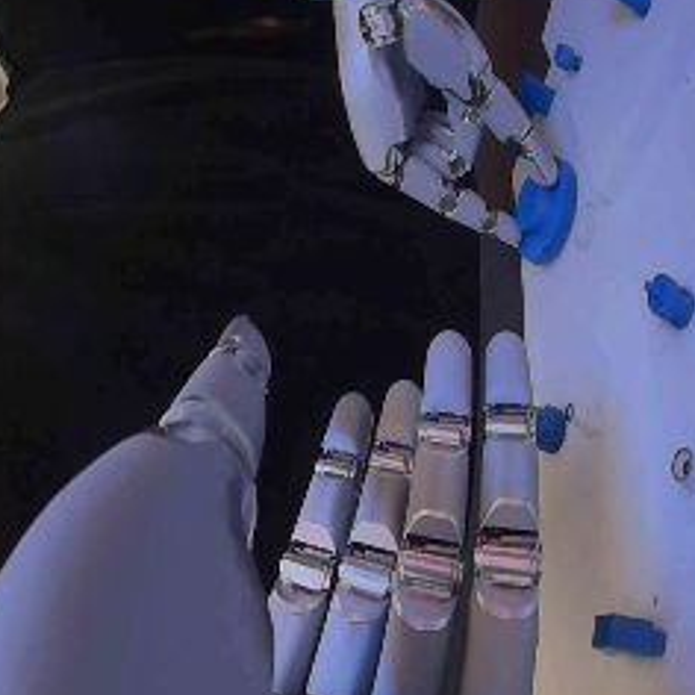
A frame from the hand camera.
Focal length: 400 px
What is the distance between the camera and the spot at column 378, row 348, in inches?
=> 26.9 inches.
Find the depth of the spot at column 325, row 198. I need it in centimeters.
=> 78.8 centimeters.
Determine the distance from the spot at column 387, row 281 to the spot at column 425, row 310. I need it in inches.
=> 3.1 inches.
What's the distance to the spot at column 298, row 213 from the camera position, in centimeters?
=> 76.8 centimeters.
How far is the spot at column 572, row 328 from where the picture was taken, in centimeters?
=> 23.6 centimeters.
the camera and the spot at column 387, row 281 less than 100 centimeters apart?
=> Yes.
